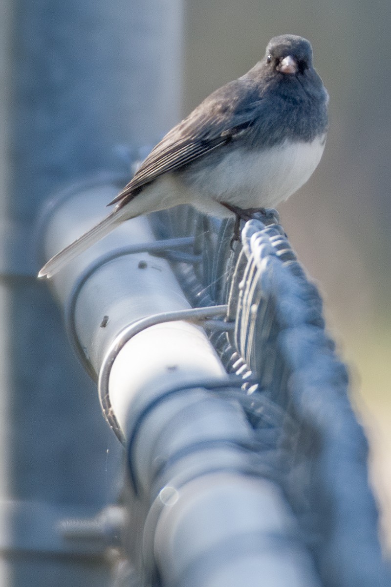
the perched bird camera distance (millimetres): 506
